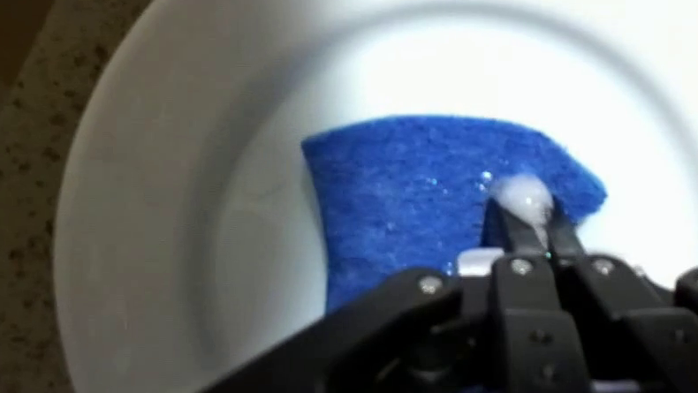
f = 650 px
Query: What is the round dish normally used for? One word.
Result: Eating
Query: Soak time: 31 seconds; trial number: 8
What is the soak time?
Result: The soak time is 31 seconds.
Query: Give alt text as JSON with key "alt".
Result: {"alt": "A black robot gripper over a blue cloth or sponge with white foam on a white plate"}
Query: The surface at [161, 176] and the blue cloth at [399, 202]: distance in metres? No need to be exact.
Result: 0.06 metres
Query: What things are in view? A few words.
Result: Plate, blue cloth or sponge, foam, gripper, speckled surface
